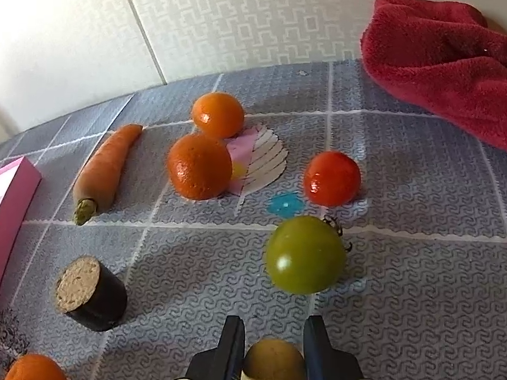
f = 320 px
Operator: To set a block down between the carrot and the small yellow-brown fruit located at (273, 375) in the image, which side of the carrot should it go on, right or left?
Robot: right
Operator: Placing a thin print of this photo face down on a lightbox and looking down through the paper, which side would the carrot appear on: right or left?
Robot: right
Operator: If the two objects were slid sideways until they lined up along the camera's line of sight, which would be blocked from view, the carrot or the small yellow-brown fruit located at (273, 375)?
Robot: the carrot
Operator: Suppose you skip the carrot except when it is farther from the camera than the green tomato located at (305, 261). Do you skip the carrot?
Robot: no
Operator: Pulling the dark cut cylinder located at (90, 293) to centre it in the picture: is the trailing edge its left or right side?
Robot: left
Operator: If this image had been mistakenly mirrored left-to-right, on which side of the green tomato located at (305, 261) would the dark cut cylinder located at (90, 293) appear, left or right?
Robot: right
